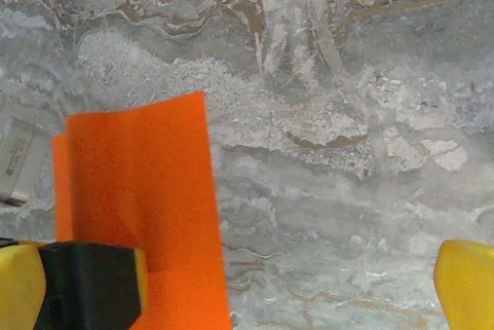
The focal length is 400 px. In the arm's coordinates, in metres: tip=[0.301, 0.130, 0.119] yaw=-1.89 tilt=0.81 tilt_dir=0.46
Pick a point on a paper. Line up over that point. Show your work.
Paper: pixel (147, 205)
Where the gripper would land: (380, 208)
Error right in the picture: about -0.146 m
Error up in the picture: about -0.006 m
Picture right, in the arm's axes = (cos(yaw), sin(yaw)) = (cos(-1.89), sin(-1.89)) = (-0.314, -0.949)
Picture up, in the arm's axes = (-sin(yaw), cos(yaw)) = (0.949, -0.314)
Move = error right * picture right + error up * picture up = -0.146 * (-0.314, -0.949) + (-0.006) * (0.949, -0.314) = (0.040, 0.140) m
Goal = tip + move = (0.301, 0.130) + (0.040, 0.140) = (0.341, 0.270) m
Distance to move = sqrt(0.040^2 + 0.140^2) = 0.146 m
Lined up to begin with (within 0.02 m)? 0.146 >= 0.02, so no
